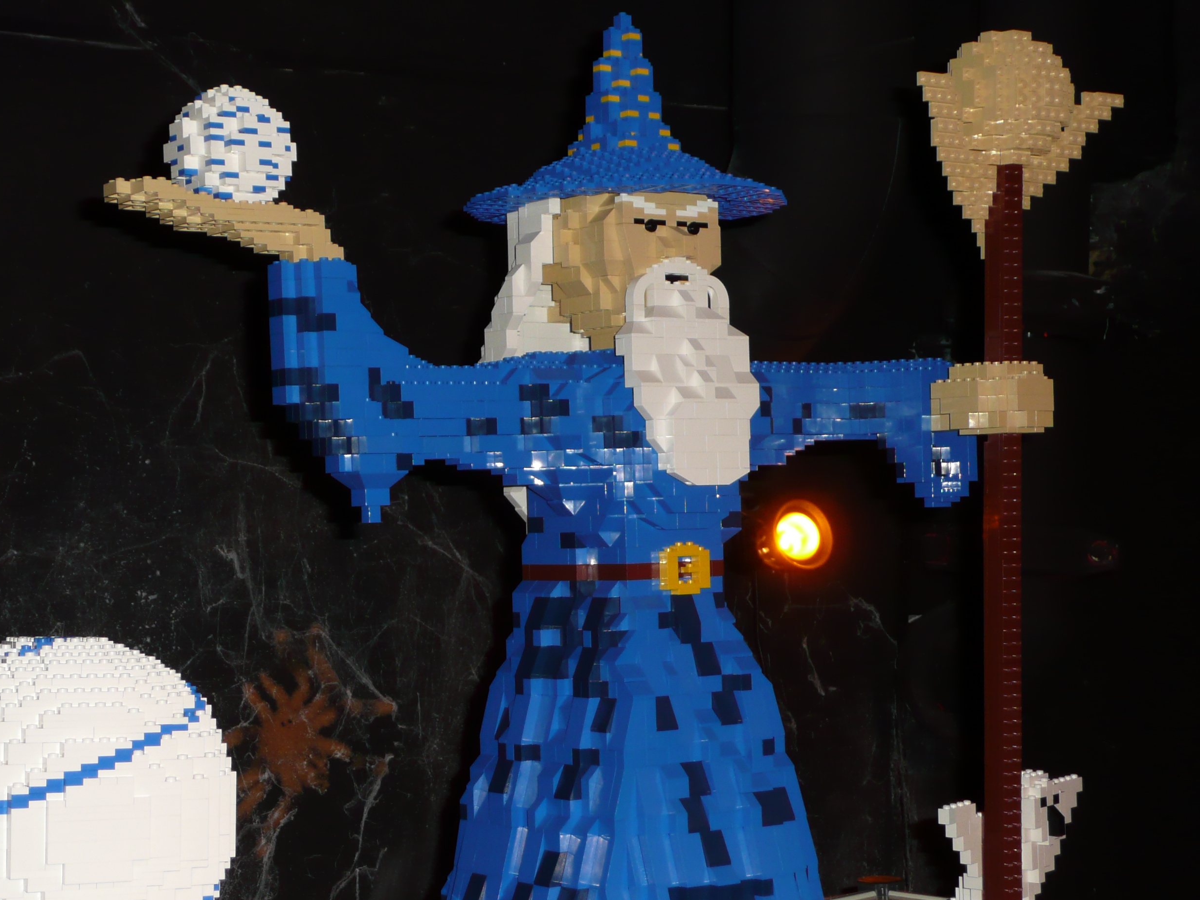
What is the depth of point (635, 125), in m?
1.340
